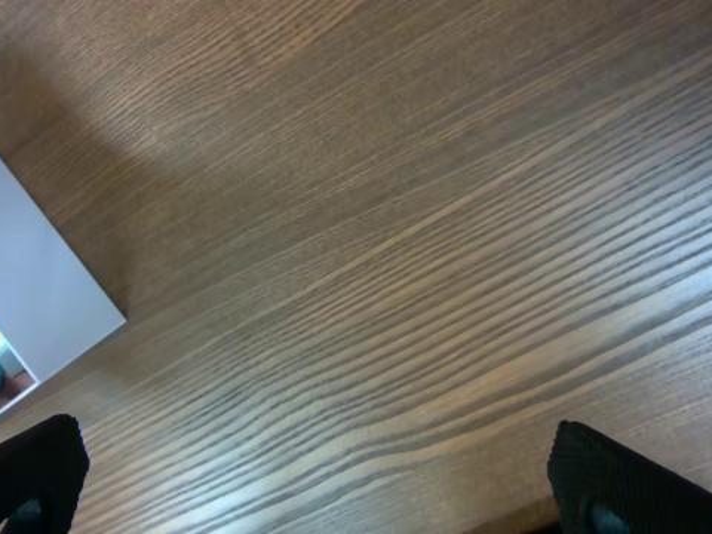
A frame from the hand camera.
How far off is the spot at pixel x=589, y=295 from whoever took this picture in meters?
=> 0.301 m
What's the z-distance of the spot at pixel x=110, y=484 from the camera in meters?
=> 0.347 m
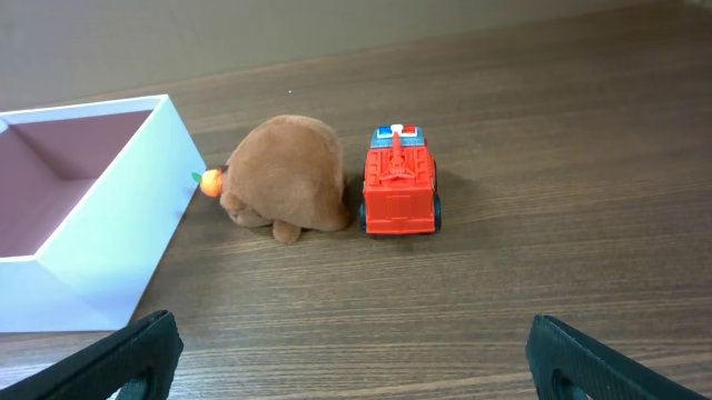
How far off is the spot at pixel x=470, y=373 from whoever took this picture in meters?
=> 0.216 m
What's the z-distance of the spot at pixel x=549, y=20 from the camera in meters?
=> 0.567 m
